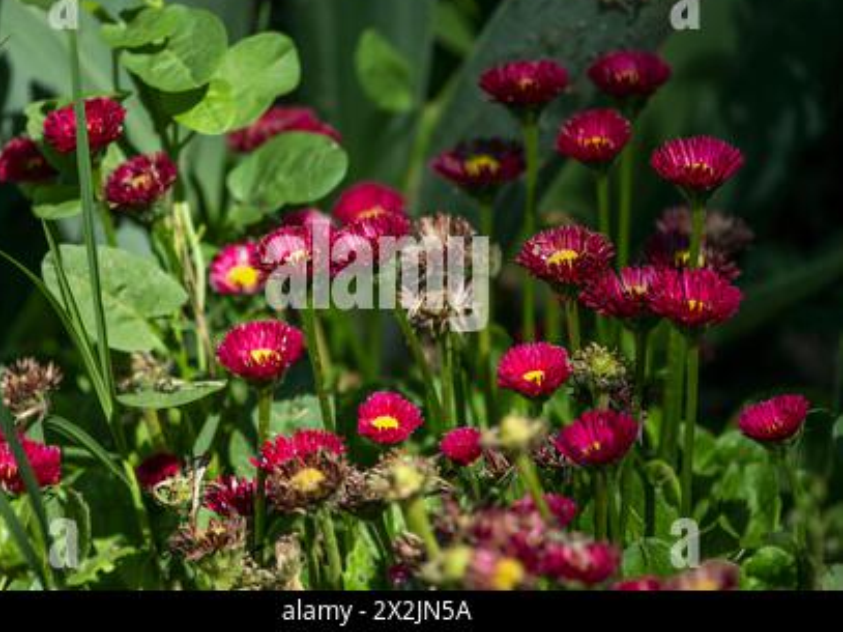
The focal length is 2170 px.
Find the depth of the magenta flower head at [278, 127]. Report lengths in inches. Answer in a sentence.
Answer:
The range from the camera to the magenta flower head at [278, 127] is 27.2 in.
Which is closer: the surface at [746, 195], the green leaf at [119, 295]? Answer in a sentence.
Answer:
Depth-wise, of the surface at [746, 195] and the green leaf at [119, 295], the nearer is the green leaf at [119, 295].
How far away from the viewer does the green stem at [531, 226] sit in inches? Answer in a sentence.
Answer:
The scene depth at the green stem at [531, 226] is 25.0 in.
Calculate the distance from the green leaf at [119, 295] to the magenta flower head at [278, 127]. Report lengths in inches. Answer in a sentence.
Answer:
A straight line from the green leaf at [119, 295] to the magenta flower head at [278, 127] would be 4.0 in long.
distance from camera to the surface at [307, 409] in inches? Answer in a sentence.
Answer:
The surface at [307, 409] appears at a camera distance of 24.9 in.
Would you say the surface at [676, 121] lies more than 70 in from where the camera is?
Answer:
No
